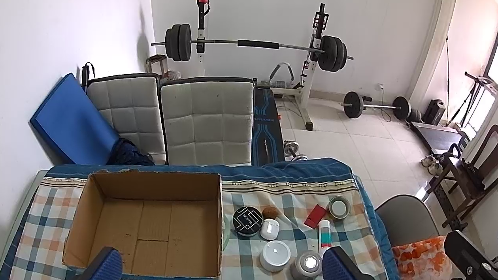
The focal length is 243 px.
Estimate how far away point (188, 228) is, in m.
0.58
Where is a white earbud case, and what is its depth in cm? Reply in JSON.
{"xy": [269, 229], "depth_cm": 57.6}
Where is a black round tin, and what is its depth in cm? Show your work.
Pixel: (246, 221)
Edges: (232, 221), (263, 221)
Apparent size = 263 - 232 = 31 px
Actual size: about 7.5 cm
Depth = focal length * actual size / apparent size = 243 * 7.5 / 31 = 58.8 cm
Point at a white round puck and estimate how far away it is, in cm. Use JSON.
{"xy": [275, 255], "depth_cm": 51.5}
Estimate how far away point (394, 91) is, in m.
2.26
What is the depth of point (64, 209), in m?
0.59
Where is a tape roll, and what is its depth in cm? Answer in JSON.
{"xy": [339, 208], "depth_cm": 59.8}
